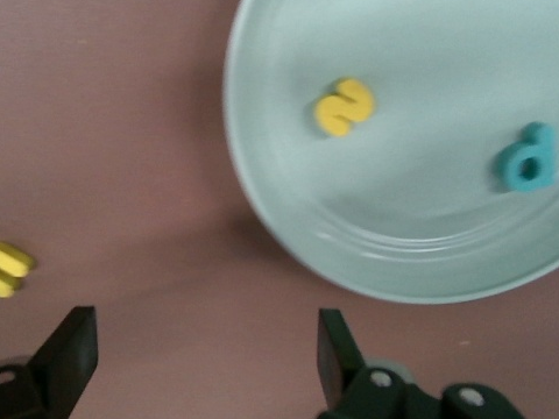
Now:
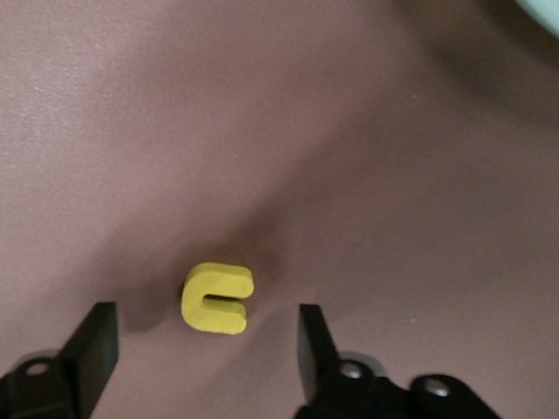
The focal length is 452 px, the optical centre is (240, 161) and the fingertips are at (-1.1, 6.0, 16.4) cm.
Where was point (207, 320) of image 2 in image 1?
out of view
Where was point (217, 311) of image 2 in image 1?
out of view
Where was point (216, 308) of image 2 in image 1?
out of view
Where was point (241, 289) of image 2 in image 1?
[17, 270]
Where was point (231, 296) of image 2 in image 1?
[7, 272]
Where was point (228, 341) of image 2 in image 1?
out of view
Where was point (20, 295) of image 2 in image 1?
out of view
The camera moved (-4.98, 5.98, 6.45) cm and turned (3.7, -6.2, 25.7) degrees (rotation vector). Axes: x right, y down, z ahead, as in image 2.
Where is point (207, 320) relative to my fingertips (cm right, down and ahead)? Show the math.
Match in image 1: out of view, so can't triangulate
Depth ≈ 15.9 cm
Right of the camera = (x - centre x) × depth / focal length = (207 - 240) × 15.9 / 452 = -1.2 cm
Down from the camera = (y - centre y) × depth / focal length = (320 - 161) × 15.9 / 452 = 5.6 cm
Offset = (right, down, depth) - fingertips = (-1.2, 5.6, 15.9) - (-1.1, 6.0, 16.4) = (-0.1, -0.4, -0.5) cm
Between the fingers? yes
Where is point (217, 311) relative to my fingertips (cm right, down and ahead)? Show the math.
Match in image 1: out of view, so can't triangulate
Depth ≈ 15.9 cm
Right of the camera = (x - centre x) × depth / focal length = (217 - 240) × 15.9 / 452 = -0.8 cm
Down from the camera = (y - centre y) × depth / focal length = (311 - 161) × 15.9 / 452 = 5.3 cm
Offset = (right, down, depth) - fingertips = (-0.8, 5.3, 15.9) - (-1.1, 6.0, 16.4) = (0.3, -0.7, -0.5) cm
Between the fingers? yes
